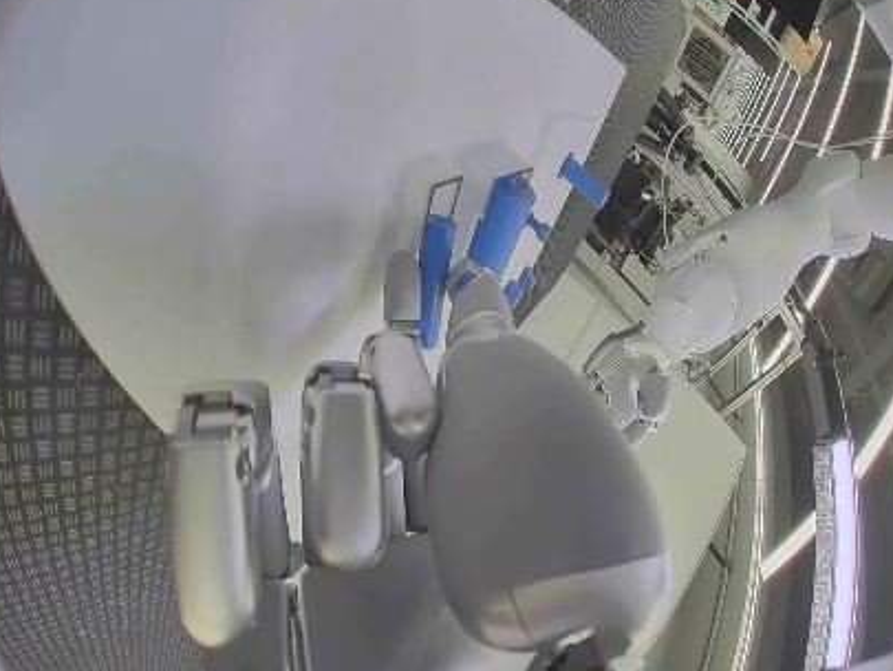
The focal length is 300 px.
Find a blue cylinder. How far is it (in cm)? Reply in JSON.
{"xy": [512, 199], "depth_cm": 13.2}
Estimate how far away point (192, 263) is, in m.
0.061
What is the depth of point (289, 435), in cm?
15.1
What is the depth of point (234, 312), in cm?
8.2
